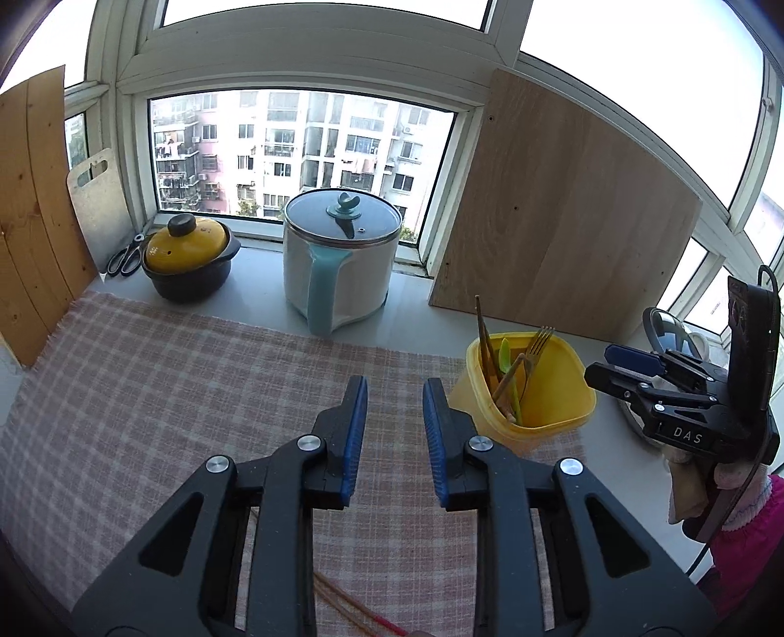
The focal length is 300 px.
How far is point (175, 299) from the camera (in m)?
0.394
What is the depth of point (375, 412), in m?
0.358
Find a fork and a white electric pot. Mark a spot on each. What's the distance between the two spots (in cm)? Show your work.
Fork: at (537, 346), depth ≈ 32.2 cm
White electric pot: at (341, 235), depth ≈ 36.1 cm
Gap in the image plane ≈ 26.7 cm
Depth gap = 36.1 − 32.2 = 3.9 cm
Straight-line distance = √(gap in the image plane² + depth gap²) = √(26.7² + 3.9²) = 27.0 cm
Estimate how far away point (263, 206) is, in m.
0.566
